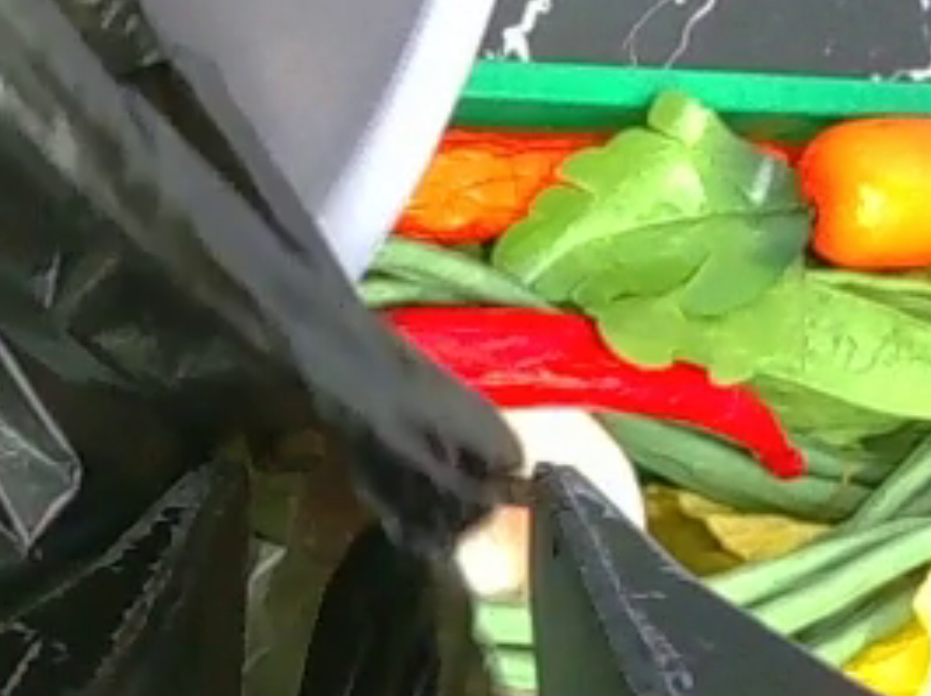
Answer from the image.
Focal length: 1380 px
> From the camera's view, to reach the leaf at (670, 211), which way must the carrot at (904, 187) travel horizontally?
Left
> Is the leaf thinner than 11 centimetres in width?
Yes
